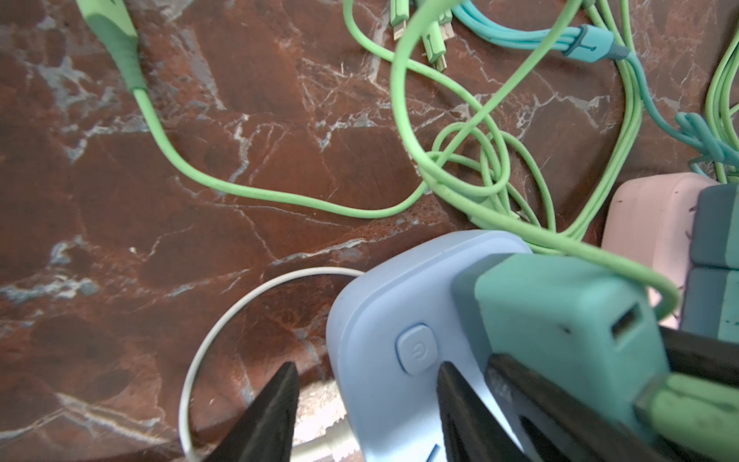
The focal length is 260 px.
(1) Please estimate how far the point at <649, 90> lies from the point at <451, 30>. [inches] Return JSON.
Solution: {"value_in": 5.5}
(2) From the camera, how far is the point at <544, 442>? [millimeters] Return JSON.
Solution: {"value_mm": 70}
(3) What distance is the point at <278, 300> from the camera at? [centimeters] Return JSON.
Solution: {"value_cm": 11.4}
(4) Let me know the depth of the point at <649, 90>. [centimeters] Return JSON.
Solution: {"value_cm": 16.3}
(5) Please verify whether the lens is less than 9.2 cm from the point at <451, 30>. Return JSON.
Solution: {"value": false}
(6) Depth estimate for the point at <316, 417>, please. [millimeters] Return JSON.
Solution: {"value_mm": 119}
